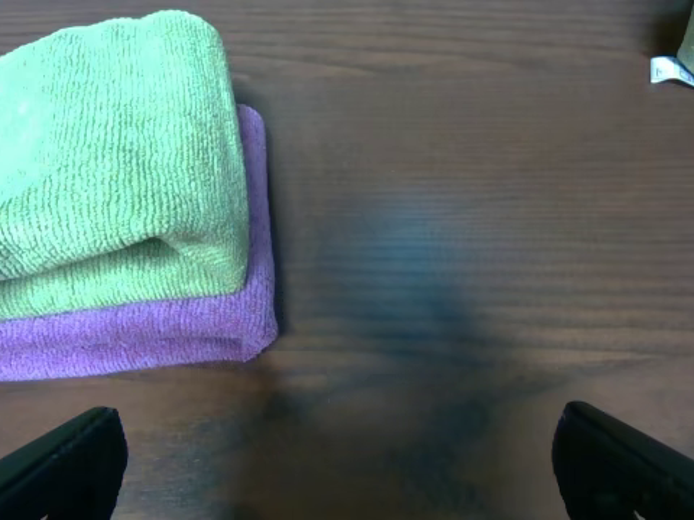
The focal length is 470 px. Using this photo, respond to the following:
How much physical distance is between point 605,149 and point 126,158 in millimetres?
231

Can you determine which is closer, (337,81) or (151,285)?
(151,285)

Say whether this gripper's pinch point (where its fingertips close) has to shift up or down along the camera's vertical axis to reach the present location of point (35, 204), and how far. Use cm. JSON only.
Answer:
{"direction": "up", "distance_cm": 4.9}

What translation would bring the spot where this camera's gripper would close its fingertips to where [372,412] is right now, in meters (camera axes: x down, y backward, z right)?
(0.024, -0.083, 0.014)

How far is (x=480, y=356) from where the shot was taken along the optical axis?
191 mm

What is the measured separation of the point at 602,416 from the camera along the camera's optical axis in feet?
0.271

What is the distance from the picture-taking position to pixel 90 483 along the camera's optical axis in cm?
8.6

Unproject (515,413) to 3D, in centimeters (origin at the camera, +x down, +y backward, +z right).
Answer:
(5.8, -17.9, 6.3)

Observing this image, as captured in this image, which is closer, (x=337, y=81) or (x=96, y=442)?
(x=96, y=442)

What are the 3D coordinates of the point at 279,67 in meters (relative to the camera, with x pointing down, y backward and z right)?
(-0.116, -0.281, -0.041)

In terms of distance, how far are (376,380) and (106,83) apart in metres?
0.147

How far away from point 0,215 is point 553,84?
0.908ft

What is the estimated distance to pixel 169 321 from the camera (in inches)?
6.45

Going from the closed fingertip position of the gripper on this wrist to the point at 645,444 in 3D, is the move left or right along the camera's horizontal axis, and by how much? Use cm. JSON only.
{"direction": "right", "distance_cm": 5.0}

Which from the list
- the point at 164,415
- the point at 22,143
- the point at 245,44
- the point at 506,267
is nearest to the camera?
the point at 22,143

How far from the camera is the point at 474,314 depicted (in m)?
0.200

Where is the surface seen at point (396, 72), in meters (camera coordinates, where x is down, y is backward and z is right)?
(-0.111, -0.279, 0.029)

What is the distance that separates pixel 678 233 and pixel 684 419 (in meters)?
0.089

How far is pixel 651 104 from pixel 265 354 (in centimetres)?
25.1

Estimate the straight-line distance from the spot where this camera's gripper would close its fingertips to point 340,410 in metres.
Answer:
0.087

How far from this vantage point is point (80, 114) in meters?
0.149

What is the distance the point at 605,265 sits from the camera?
21.3 centimetres

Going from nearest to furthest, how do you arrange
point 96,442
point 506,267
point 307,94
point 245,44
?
point 96,442 < point 506,267 < point 307,94 < point 245,44

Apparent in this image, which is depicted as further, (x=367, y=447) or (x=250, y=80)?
(x=250, y=80)

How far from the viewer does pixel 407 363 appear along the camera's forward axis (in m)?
0.189

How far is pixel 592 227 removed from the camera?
224 mm

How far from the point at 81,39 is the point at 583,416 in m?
0.204
